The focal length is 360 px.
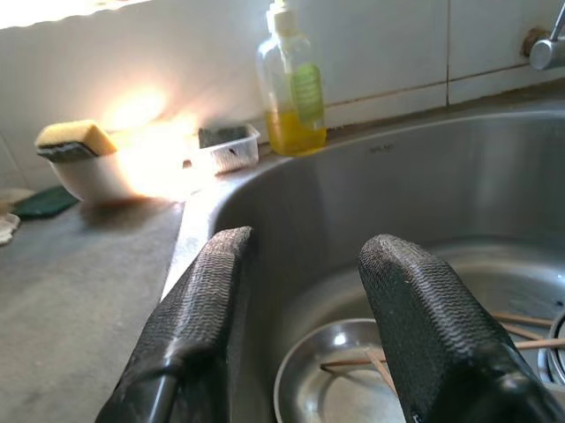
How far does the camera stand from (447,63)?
0.471m

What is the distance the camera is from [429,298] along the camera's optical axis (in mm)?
67

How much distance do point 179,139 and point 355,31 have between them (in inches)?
10.14

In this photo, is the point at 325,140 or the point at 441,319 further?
the point at 325,140

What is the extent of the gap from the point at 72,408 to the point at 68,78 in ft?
1.317

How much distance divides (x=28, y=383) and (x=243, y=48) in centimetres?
39.1

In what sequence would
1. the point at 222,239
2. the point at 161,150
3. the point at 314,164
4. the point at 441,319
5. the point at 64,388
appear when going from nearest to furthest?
the point at 441,319
the point at 222,239
the point at 64,388
the point at 161,150
the point at 314,164

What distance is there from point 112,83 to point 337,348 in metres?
0.408

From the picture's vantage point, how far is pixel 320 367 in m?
0.376

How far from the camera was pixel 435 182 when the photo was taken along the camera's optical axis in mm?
457

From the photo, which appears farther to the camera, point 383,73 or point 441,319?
point 383,73

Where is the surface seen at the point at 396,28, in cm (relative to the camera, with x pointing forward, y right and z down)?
(44.5, 14.1, -22.9)

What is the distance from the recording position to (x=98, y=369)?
6.75 inches

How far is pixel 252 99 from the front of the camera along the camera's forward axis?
0.457 m

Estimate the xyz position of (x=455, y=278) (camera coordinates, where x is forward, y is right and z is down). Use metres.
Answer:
(0.069, 0.033, 0.013)

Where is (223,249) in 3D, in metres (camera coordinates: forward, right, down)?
(0.078, -0.013, 0.008)

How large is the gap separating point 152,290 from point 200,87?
302mm

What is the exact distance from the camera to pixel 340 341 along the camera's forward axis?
0.396 meters

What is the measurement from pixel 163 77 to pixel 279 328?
32.7 cm

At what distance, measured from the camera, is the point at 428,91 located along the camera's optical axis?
0.481 meters

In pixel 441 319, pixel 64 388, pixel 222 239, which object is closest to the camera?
pixel 441 319

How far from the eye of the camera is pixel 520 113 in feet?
1.370
